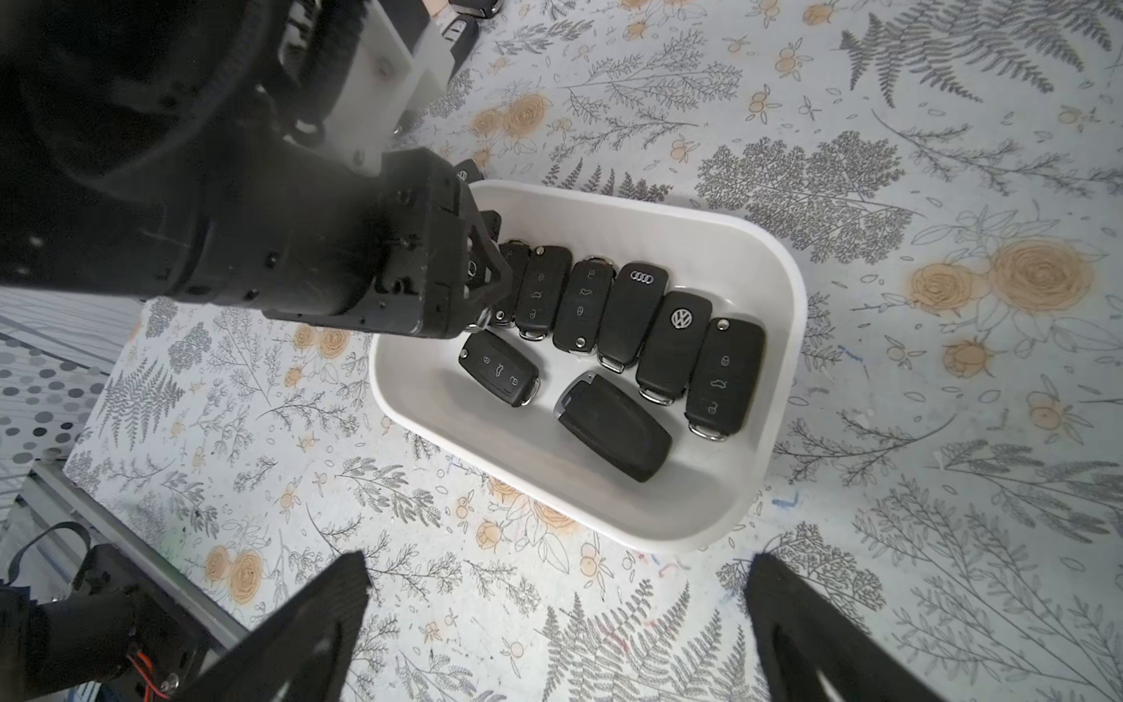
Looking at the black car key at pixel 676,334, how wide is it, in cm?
around 3.2cm
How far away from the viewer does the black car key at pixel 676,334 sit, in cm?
around 24.7cm
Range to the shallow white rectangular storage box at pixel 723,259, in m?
around 0.229m
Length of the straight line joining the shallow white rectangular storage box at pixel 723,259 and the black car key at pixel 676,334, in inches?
around 1.9in
